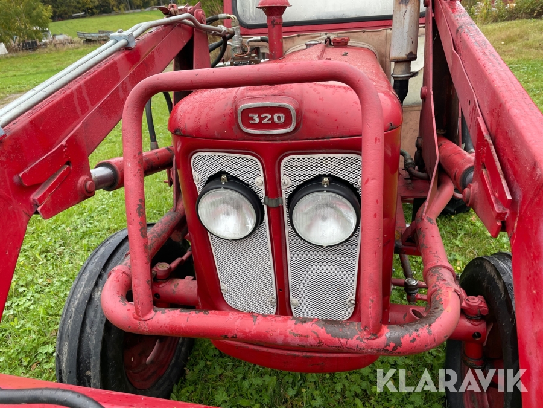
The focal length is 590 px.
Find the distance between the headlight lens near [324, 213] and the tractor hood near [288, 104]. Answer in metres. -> ~0.283 m
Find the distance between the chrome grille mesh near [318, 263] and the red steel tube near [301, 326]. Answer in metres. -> ~0.291 m
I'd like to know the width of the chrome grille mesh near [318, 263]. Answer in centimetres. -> ~19.5 cm
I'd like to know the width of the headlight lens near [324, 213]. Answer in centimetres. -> ~16.8 cm
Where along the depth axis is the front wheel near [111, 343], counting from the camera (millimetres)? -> ~1734 mm
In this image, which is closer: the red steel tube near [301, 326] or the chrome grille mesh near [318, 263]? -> The red steel tube
